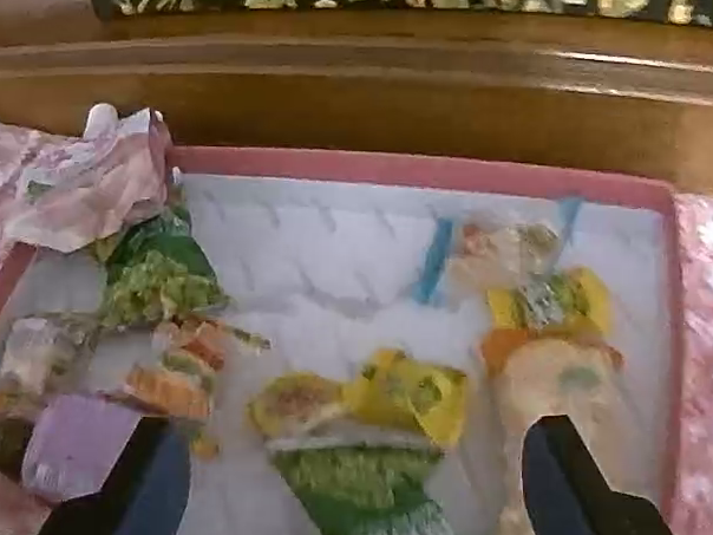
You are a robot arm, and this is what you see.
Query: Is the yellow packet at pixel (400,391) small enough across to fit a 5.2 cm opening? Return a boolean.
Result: true
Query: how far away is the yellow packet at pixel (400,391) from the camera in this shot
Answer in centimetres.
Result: approx. 24.9 cm
